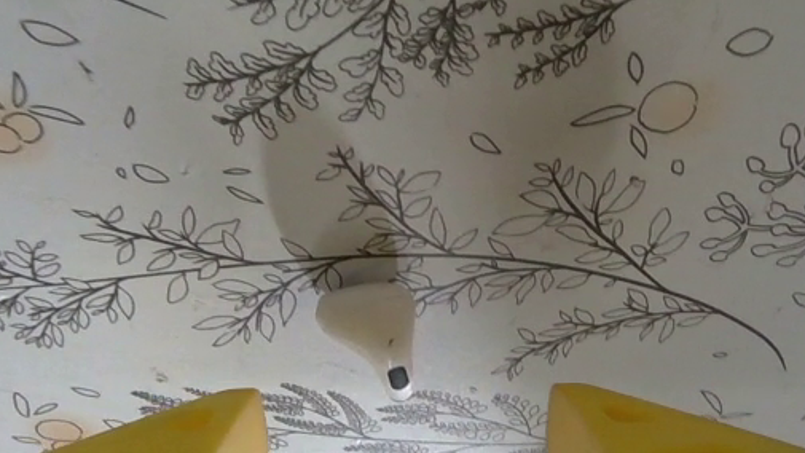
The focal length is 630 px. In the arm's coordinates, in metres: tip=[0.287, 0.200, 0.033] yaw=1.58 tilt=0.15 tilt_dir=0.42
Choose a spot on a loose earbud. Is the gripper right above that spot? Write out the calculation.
Loose earbud: at (372, 330)
Going straight down, the gripper lands at: (403, 374)
Error right in the picture ~ -0.005 m
Error up in the picture ~ 0.006 m
Picture right, in the arm's axes = (cos(yaw), sin(yaw)) = (cos(1.58), sin(1.58)) = (-0.009, 1.000)
Picture up, in the arm's axes = (-sin(yaw), cos(yaw)) = (-1.000, -0.009)
Move = error right * picture right + error up * picture up = -0.005 * (-0.009, 1.000) + 0.006 * (-1.000, -0.009) = (-0.006, -0.005) m
New position = tip + move = (0.287, 0.200) + (-0.006, -0.005) = (0.281, 0.195) m
Length of the move = sqrt((-0.006)**2 + (-0.005)**2) = 0.008 m
Lined up (within 0.02 m)? 0.008 < 0.02, so yes
